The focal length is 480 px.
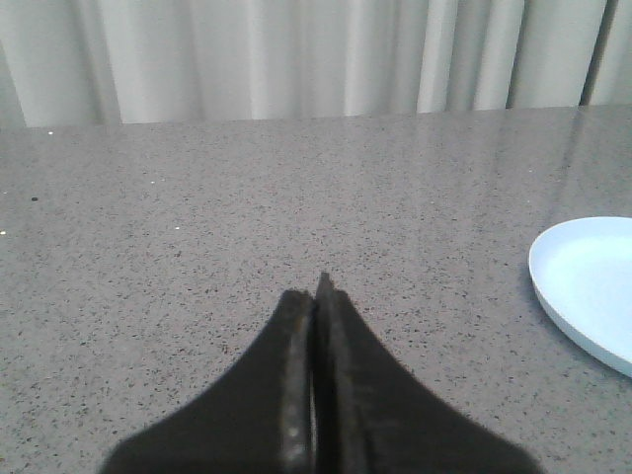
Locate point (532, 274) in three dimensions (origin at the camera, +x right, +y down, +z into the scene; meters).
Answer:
(0.156, 0.043, 0.353)

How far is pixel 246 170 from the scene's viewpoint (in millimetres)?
543

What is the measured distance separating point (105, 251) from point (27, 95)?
1.155ft

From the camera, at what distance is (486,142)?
608 millimetres

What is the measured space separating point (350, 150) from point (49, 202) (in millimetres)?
329

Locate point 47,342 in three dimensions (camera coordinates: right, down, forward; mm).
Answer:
(-179, 85, 325)

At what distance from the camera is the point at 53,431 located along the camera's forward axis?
269 millimetres

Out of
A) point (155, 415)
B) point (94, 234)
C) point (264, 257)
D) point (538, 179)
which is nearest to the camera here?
point (155, 415)

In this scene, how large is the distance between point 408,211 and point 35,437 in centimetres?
33.7

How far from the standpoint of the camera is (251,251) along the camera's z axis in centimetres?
41.1

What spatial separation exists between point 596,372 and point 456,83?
0.50 m

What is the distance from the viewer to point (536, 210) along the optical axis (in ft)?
1.53

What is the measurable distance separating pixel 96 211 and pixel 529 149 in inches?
19.32

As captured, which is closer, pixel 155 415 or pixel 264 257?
pixel 155 415

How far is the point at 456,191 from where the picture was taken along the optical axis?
0.50 m

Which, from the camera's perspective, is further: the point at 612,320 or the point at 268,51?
the point at 268,51

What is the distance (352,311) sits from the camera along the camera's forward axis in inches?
4.18

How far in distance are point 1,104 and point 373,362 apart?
0.73m

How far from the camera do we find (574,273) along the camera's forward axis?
380mm

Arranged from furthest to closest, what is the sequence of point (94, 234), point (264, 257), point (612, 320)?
1. point (94, 234)
2. point (264, 257)
3. point (612, 320)

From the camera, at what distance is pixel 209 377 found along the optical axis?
29.8 centimetres

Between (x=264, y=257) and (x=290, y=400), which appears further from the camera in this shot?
(x=264, y=257)

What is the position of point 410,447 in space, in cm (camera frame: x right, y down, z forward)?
(1.2, 2.9, 6.1)
